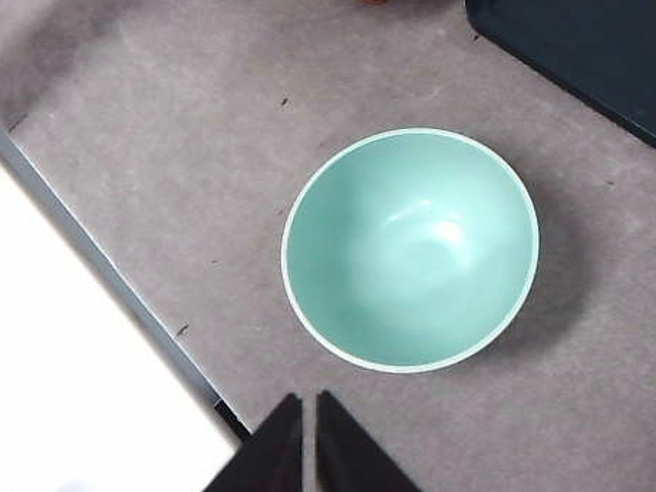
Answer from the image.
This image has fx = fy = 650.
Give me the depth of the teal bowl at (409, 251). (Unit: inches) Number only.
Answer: 14.1
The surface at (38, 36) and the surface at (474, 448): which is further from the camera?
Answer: surface at (38, 36)
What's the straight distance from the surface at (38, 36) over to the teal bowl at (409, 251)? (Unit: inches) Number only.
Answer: 13.7
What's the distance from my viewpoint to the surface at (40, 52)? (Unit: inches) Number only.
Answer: 19.5
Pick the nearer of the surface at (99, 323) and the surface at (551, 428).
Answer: surface at (551, 428)
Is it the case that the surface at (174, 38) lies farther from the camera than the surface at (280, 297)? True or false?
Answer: true
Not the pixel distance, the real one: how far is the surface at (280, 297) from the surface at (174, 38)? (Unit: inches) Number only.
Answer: 8.4
